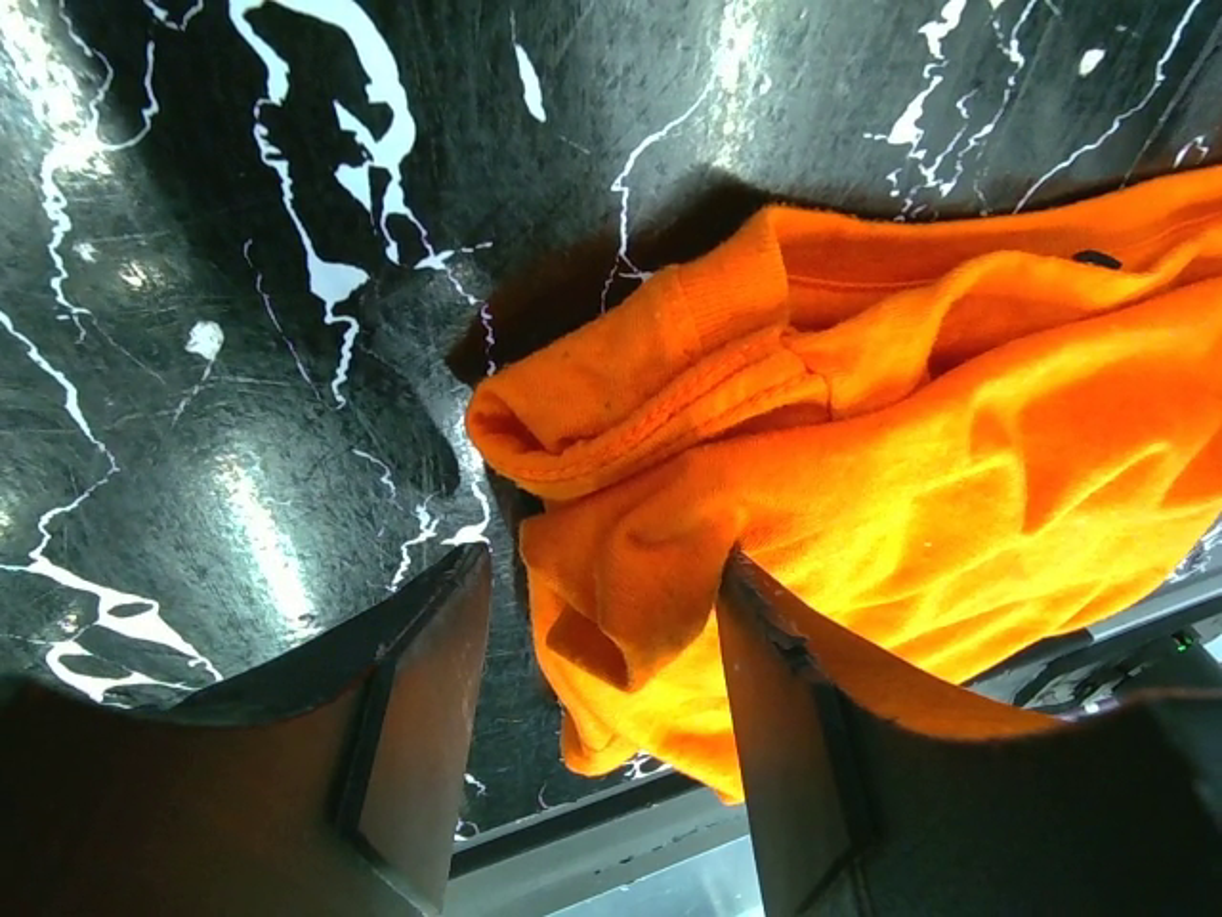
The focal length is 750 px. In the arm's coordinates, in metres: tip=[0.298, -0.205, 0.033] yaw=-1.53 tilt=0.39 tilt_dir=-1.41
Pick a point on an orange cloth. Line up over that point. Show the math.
Orange cloth: pixel (948, 425)
Going straight down, the gripper lands at: (604, 562)
Gap right in the image ≈ 0.058 m
Gap up in the image ≈ 0.032 m
Image right, in the arm's axes = (cos(yaw), sin(yaw)) = (cos(-1.53), sin(-1.53)) = (0.041, -0.999)
Image up, in the arm's axes = (-sin(yaw), cos(yaw)) = (0.999, 0.041)
Move = gap right · image right + gap up · image up = 0.058 · (0.041, -0.999) + 0.032 · (0.999, 0.041) = (0.034, -0.057) m
New position = tip + move = (0.298, -0.205) + (0.034, -0.057) = (0.332, -0.262) m
Distance to move = √(0.034² + (-0.057)²) = 0.066 m
Lined up before moving (within 0.02 m)? 0.066 ≥ 0.02, so no
